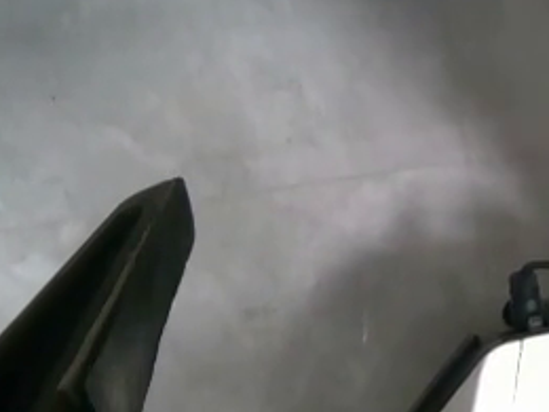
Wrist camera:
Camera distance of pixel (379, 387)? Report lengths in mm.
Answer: Approximately 755 mm.
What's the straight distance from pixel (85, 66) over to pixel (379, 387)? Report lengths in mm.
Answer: That's roughly 486 mm.
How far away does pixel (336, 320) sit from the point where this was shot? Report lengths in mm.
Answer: Maybe 765 mm.
